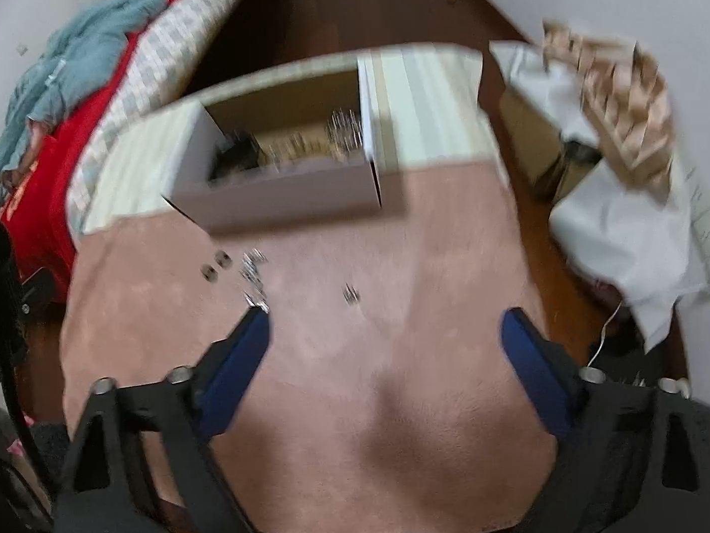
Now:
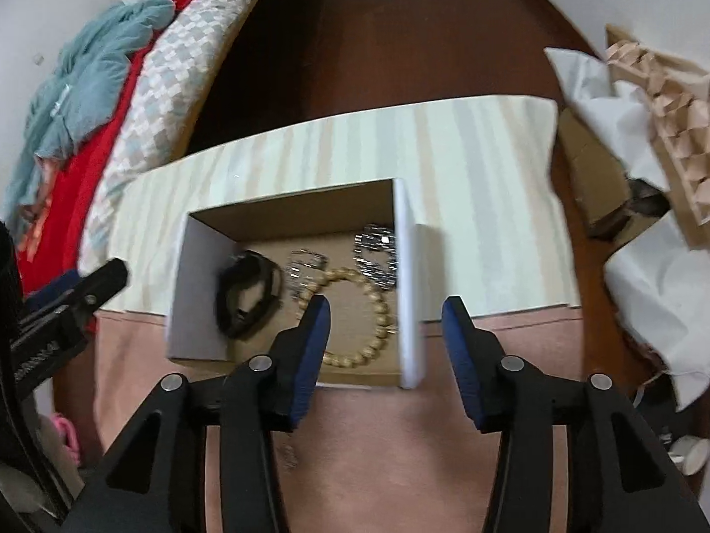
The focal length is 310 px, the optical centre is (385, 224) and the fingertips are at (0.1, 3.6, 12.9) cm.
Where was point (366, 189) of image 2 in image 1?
[338, 78]
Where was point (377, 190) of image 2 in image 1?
[346, 81]
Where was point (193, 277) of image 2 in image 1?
[195, 155]
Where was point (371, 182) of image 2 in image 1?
[342, 72]
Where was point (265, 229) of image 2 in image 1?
[257, 121]
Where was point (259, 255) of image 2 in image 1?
[252, 137]
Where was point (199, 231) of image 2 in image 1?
[207, 123]
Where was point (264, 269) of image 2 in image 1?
[254, 148]
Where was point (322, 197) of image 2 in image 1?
[305, 86]
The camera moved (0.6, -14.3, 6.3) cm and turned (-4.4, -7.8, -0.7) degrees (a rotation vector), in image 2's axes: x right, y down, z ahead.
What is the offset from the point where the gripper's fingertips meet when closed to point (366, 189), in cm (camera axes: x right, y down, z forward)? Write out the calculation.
Match in image 1: (338, 78)
Lens distortion: too large to triangulate
Estimated depth ≈ 19.5 cm
Right of the camera = (x − centre x) × depth ÷ focal length = (366 − 385) × 19.5 ÷ 310 = -1.2 cm
Down from the camera = (y − centre y) × depth ÷ focal length = (189 − 224) × 19.5 ÷ 310 = -2.2 cm
From the fingertips = (right, down, depth) − fingertips = (-1.2, -2.2, 19.5) − (0.1, 3.6, 12.9) = (-1.3, -5.8, 6.6) cm
Would the fingertips close on that exact spot? no
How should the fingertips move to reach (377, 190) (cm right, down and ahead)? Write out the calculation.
Match in image 1: (346, 81)
Lens distortion: too large to triangulate
Estimated depth ≈ 19.7 cm
Right of the camera = (x − centre x) × depth ÷ focal length = (377 − 385) × 19.7 ÷ 310 = -0.5 cm
Down from the camera = (y − centre y) × depth ÷ focal length = (190 − 224) × 19.7 ÷ 310 = -2.2 cm
From the fingertips = (right, down, depth) − fingertips = (-0.5, -2.2, 19.7) − (0.1, 3.6, 12.9) = (-0.6, -5.8, 6.8) cm
Would the fingertips close on that exact spot? no
